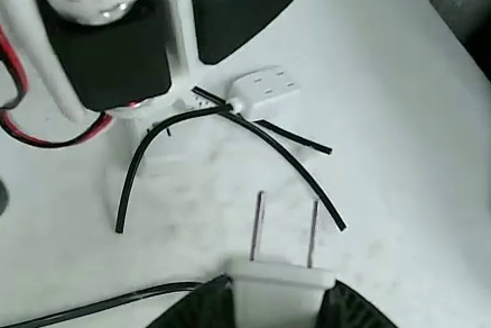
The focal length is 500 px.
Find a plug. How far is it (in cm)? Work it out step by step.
Position in the image: (262, 93)
Edge pixels: (253, 73), (273, 114)
Apparent size = sqrt((273 - 253)^2 + (114 - 73)^2) = 46 px
Physical size: about 3.3 cm
Distance from the camera = focal length * physical size / apparent size = 500 * 3.3 / 46 = 35.9 cm
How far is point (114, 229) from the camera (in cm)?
28.7
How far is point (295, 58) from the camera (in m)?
0.393
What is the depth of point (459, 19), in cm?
49.5
